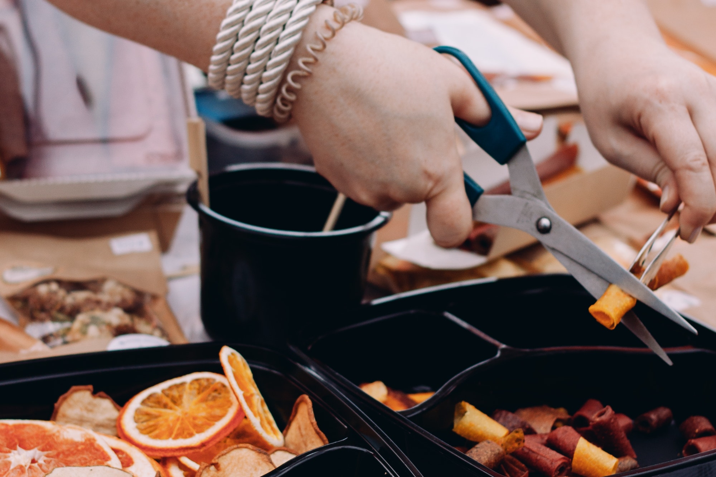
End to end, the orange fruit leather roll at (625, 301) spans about 5.6 cm.
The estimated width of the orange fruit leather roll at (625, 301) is 1.6 cm.
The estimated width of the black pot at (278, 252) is 11.4 cm.
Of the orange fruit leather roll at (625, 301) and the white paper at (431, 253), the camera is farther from the white paper.
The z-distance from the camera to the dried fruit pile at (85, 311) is 54.4 cm.
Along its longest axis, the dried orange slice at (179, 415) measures 6.2 cm.
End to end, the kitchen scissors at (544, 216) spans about 21.0 cm.
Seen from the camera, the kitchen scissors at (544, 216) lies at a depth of 43.8 cm.
